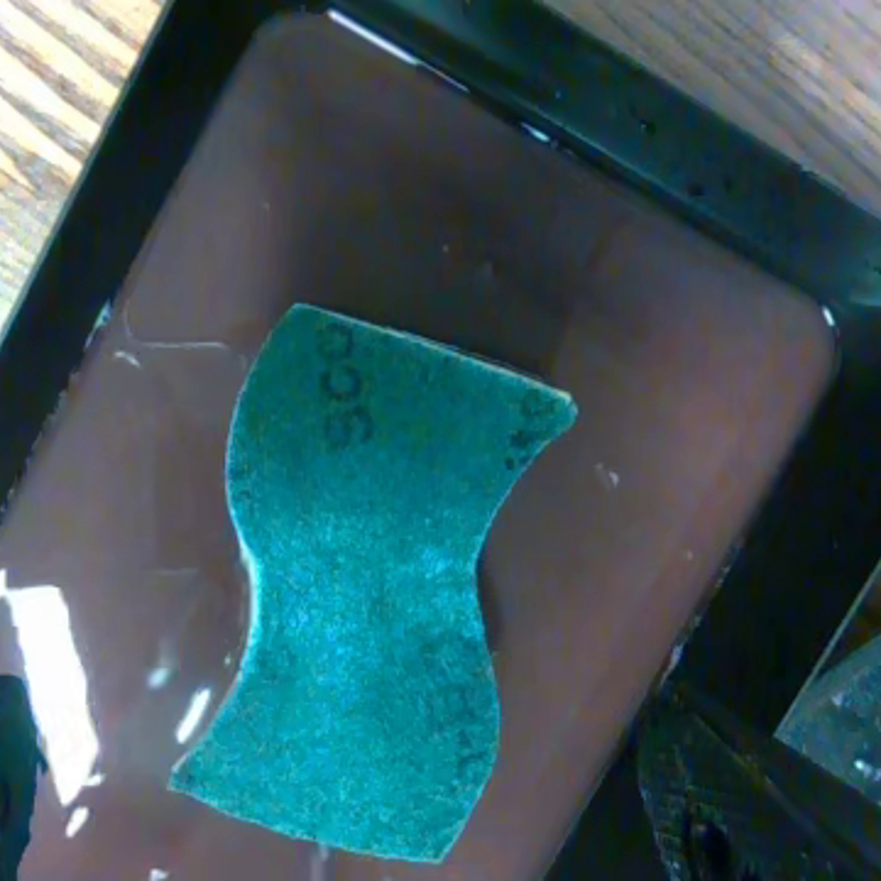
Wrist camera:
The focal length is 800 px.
In the gripper's forward direction, the gap from the tips to the green sponge @ (x=360, y=576) measures 76 millimetres.
The lateral offset of the green sponge @ (x=360, y=576) from the gripper fingertips is 5 millimetres right.
